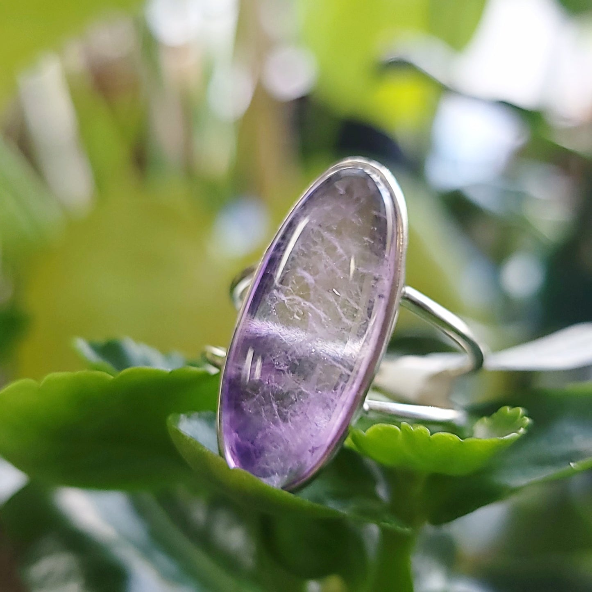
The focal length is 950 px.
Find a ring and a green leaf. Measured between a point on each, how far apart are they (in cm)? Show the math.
Ring: pixel (323, 328), depth ≈ 7.8 cm
Green leaf: pixel (312, 500), depth ≈ 7.0 cm
Offset in the image plane ≈ 1.2 cm
Depth offset = 7.8 - 7.0 = 0.8 cm
Total distance = √(offset in the image plane² + depth offset²) = √(1.2² + 0.8²) = 1.4 cm
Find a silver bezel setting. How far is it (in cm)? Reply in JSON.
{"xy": [392, 306], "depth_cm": 7.4}
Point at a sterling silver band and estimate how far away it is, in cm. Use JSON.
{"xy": [421, 311], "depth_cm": 7.7}
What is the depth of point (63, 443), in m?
0.071
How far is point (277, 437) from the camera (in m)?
0.076
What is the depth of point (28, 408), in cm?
6.7
